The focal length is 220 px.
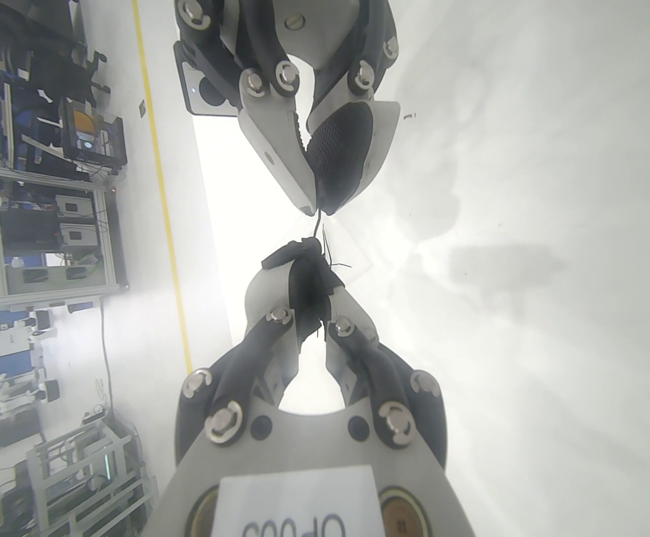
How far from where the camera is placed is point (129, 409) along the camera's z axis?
283.6 centimetres

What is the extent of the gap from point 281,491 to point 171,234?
2.228 m

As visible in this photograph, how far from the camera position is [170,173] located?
5.996ft

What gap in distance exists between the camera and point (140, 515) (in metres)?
2.611

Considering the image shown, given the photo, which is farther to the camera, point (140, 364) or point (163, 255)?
point (140, 364)

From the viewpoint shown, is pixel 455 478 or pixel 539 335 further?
pixel 455 478

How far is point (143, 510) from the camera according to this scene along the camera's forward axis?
2618 millimetres

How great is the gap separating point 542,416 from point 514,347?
0.060 meters

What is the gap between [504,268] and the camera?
7.99 inches

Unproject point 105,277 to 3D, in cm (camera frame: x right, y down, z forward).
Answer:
(-231.8, 12.3, 253.2)

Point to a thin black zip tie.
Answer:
(319, 219)

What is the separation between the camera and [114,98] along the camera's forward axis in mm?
2390

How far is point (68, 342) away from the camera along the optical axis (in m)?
3.780

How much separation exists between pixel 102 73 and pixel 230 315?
12.067 ft

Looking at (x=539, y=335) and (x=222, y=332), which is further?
(x=222, y=332)

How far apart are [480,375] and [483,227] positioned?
143mm

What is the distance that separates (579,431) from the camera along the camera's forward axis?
184 millimetres

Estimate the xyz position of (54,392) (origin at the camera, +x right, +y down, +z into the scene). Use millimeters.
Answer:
(-4705, 2292, 4125)
